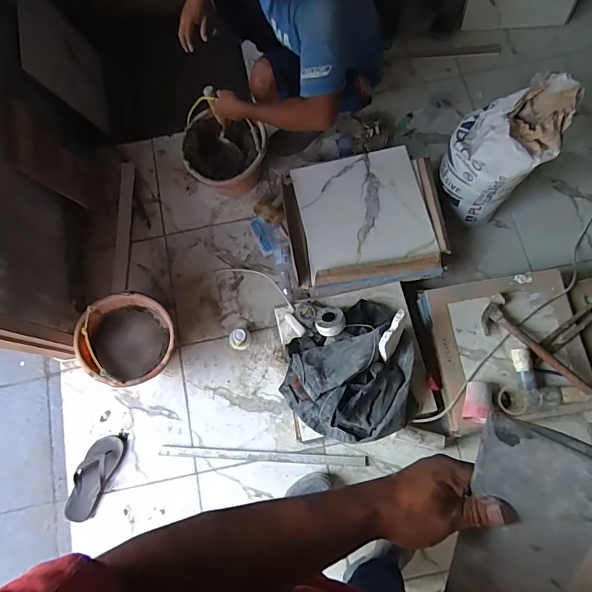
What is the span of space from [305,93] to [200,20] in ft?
1.485

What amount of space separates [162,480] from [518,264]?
1.376 meters

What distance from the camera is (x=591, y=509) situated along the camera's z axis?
1.029ft

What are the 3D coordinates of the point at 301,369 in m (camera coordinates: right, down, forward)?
(0.017, 0.208, 1.217)

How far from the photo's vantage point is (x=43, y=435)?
4.831 ft

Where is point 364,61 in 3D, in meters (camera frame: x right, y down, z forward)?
(0.197, -0.674, 1.235)

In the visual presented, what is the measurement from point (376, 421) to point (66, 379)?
3.431ft

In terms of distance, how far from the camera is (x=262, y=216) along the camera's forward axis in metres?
1.528

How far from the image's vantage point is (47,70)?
4.829 feet

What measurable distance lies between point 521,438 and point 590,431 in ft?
4.184

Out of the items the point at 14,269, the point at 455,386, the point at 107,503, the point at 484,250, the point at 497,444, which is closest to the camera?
the point at 497,444

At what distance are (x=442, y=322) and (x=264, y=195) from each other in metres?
0.756

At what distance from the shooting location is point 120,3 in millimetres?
1558

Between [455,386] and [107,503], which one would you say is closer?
[455,386]

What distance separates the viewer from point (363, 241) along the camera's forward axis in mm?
1377

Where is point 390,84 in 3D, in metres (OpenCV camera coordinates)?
(0.386, -0.863, 1.751)

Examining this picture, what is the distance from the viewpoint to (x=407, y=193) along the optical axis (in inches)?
55.62

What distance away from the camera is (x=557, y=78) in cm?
109.0

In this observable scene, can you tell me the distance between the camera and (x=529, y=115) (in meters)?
1.165

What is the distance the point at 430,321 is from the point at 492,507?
37.78 inches

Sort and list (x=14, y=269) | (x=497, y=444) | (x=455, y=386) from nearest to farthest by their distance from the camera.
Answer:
(x=497, y=444) → (x=14, y=269) → (x=455, y=386)

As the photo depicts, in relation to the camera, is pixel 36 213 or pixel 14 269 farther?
pixel 36 213

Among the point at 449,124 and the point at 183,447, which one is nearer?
the point at 183,447
